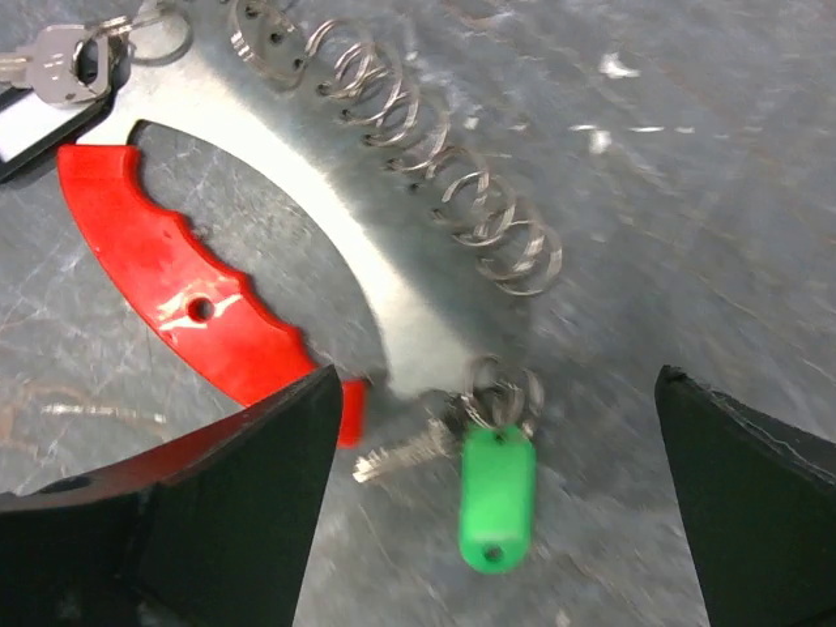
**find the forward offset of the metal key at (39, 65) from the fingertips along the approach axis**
7.4 cm.

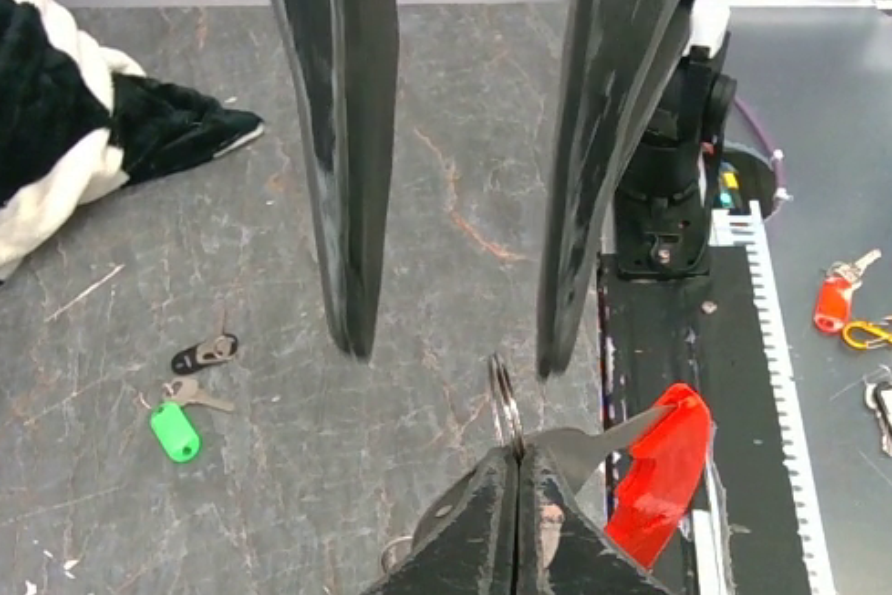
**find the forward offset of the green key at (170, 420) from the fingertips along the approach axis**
22.7 cm.

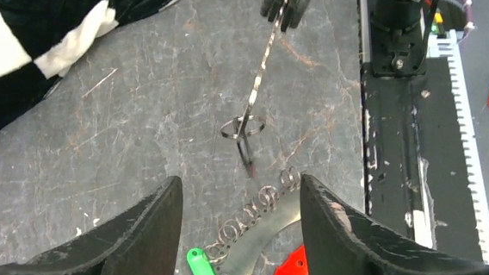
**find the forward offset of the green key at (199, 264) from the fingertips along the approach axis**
7.6 cm.

